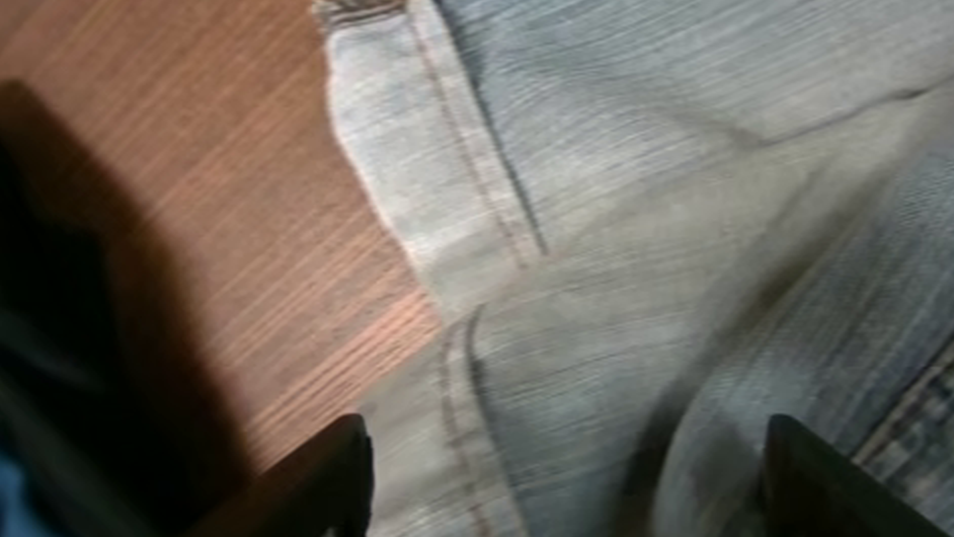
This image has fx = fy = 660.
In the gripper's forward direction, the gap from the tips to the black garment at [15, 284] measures 0.068 m.
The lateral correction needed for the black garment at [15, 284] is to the left.
